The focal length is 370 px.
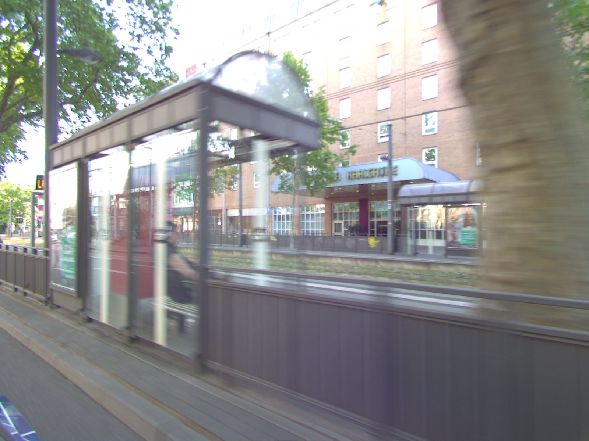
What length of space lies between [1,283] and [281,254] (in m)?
11.4

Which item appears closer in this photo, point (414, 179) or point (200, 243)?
point (200, 243)

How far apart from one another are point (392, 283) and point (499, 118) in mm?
8257

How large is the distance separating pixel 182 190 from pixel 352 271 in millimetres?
18719

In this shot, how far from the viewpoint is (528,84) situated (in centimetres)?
247

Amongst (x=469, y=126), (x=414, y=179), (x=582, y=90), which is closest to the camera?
(x=582, y=90)

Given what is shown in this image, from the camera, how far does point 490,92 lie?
2.63 metres

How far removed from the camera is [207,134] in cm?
329

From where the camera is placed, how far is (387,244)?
1799cm

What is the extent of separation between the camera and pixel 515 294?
28.8ft

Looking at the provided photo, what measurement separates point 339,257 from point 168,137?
42.2 feet

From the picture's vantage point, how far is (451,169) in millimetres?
27775

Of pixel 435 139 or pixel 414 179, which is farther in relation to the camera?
pixel 435 139

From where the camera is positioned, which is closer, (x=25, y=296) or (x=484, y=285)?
(x=25, y=296)

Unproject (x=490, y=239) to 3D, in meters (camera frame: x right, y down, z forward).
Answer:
(1.47, 0.14, 2.79)

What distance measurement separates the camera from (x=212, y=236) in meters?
3.33

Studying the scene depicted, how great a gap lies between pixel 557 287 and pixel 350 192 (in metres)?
24.3

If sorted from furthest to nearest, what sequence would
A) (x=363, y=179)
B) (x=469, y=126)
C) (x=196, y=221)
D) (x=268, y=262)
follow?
(x=363, y=179) > (x=268, y=262) > (x=196, y=221) > (x=469, y=126)

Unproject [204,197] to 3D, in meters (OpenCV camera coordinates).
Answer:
(-0.80, -0.20, 3.25)

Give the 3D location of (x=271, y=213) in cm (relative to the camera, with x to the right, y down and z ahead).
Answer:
(-25, -7, 393)

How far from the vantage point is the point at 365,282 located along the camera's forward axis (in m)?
10.8

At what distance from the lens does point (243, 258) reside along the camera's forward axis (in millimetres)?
19547

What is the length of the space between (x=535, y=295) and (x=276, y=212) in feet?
104
